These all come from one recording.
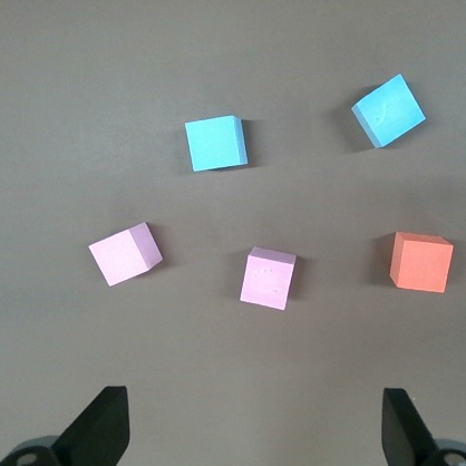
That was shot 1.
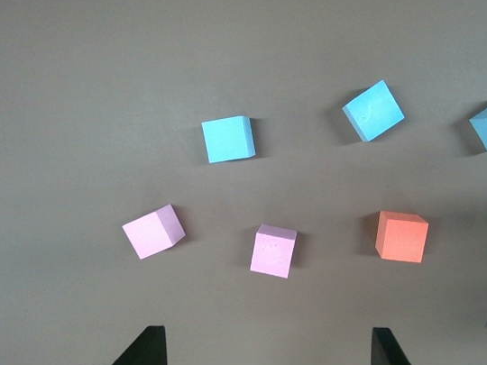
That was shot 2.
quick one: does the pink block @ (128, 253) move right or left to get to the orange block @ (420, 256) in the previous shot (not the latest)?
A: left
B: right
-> B
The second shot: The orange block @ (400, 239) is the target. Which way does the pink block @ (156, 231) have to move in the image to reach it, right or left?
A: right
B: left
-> A
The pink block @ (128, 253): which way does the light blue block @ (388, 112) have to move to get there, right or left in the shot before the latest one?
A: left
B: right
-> A
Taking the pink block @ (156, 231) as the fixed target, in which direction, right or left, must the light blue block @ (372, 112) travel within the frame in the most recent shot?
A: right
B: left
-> B
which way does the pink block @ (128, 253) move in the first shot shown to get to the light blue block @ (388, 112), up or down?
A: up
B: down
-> A
